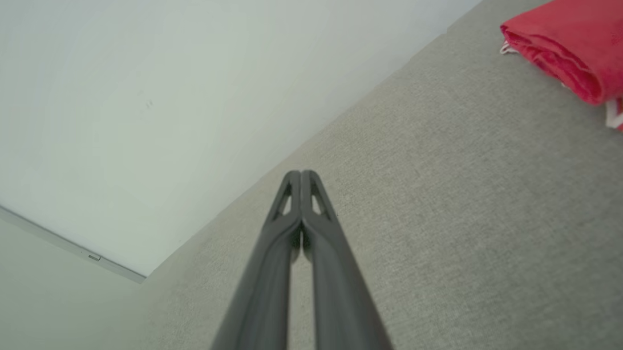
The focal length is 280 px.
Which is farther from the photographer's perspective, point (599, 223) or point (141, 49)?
point (141, 49)

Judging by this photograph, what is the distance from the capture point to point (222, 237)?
466 mm

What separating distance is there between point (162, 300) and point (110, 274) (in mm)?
675

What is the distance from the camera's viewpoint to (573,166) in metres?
0.17

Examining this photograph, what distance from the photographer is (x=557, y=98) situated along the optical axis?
0.643 feet

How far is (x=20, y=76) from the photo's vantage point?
0.58 metres

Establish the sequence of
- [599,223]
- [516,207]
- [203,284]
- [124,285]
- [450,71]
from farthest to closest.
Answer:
[124,285]
[203,284]
[450,71]
[516,207]
[599,223]

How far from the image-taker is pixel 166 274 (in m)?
0.58

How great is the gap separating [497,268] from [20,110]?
3.185 feet

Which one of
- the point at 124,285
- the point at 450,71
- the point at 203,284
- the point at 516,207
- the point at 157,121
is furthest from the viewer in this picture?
the point at 124,285

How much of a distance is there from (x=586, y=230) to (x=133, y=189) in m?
0.92

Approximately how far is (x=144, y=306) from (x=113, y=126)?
16.92 inches

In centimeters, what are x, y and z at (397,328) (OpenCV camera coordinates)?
(5.4, 9.7, 18.1)

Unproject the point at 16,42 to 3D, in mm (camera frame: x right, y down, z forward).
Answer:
(-640, -287, 535)

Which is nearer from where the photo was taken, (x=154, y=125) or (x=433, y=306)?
(x=433, y=306)

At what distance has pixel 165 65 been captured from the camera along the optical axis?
57.5cm

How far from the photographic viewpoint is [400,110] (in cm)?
32.4

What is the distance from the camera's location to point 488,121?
0.738 feet

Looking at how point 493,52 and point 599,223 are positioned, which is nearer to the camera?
point 599,223

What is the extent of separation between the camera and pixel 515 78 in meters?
0.23

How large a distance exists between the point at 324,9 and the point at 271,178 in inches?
13.38

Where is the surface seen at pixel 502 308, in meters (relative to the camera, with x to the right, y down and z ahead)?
(0.101, 0.071, 0.151)

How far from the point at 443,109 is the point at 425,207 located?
110 millimetres
